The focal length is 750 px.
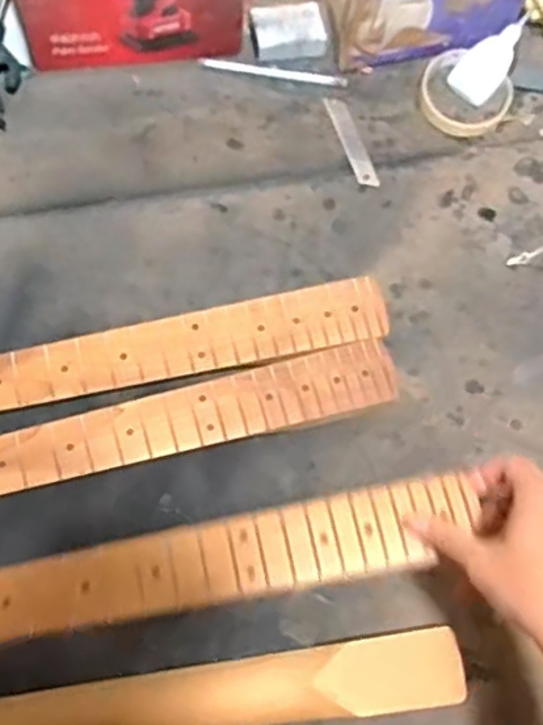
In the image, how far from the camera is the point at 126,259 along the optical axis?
66.1 cm

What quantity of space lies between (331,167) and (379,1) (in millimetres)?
137

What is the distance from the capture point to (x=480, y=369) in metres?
0.660

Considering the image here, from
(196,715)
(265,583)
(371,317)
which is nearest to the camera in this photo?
(265,583)

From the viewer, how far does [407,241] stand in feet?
2.284

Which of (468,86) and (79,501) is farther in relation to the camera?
(468,86)

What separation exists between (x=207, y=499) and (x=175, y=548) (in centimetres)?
11.1

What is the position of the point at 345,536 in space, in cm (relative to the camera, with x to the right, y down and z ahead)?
(5.0, 11.8, 50.2)

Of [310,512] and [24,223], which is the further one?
[24,223]

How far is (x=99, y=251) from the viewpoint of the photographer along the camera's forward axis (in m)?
0.661

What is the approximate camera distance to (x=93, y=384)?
1.978ft

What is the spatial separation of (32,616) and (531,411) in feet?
1.439

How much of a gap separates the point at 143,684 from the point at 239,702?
7.6 centimetres

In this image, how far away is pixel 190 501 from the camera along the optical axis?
602mm

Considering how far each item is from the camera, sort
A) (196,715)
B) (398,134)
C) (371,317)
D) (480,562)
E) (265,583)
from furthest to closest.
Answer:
(398,134) → (371,317) → (196,715) → (265,583) → (480,562)

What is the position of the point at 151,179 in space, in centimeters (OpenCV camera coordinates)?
(-11.1, -16.6, 70.5)

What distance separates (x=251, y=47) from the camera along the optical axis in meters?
0.746

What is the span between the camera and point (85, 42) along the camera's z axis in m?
0.701

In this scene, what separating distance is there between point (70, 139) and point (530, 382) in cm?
46.3

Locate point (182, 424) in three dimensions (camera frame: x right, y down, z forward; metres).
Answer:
(-0.071, 0.051, 0.596)

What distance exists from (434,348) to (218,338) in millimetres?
191

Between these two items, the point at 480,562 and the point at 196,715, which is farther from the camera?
the point at 196,715

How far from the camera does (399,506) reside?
50.8 centimetres
